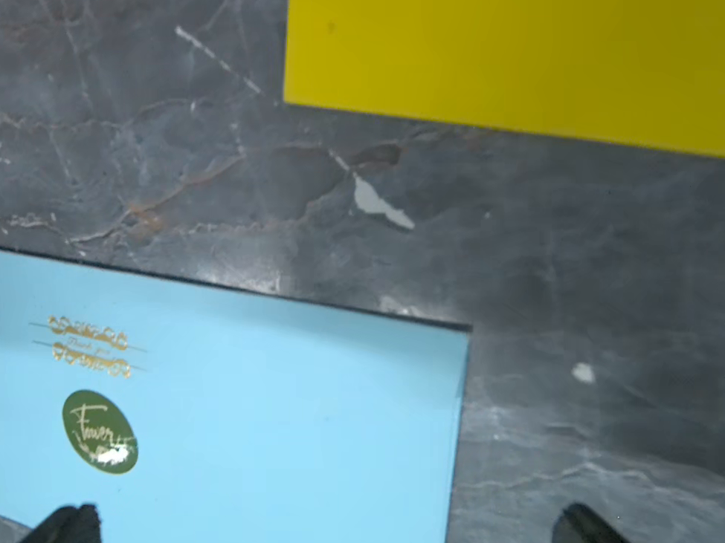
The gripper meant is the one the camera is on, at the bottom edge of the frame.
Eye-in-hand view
The fingertips would come level with the light blue envelope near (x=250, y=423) after a forward move of 1.7 in.
To line the gripper up with the light blue envelope, it needs to move 0.9 in left.
